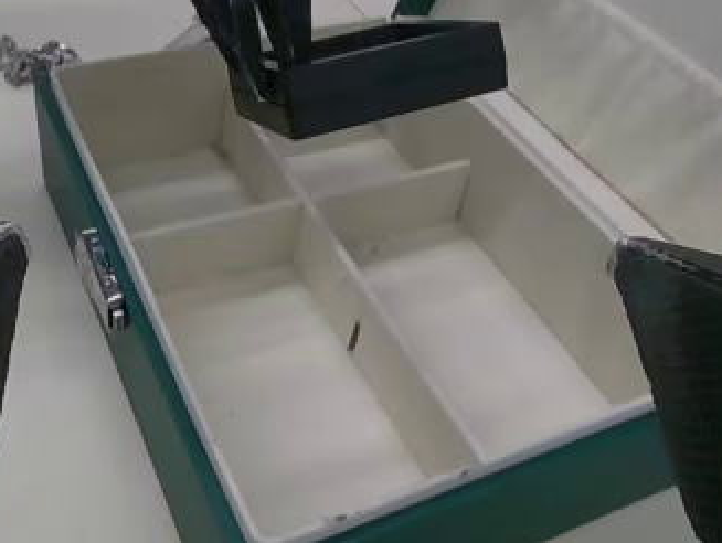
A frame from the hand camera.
Q1. Say the depth of point (221, 243).
A: 32.4 cm
B: 53.3 cm
C: 87.6 cm
A1. A: 32.4 cm

Q2. How far off is point (511, 508) from whoever took this picture?
A: 25.7 cm
B: 8.6 cm
C: 14.9 cm
A2. A: 25.7 cm

Q3. What's the spatial distance between point (347, 195) and point (566, 109)?
A: 7.8 cm
B: 11.5 cm
A3. B: 11.5 cm

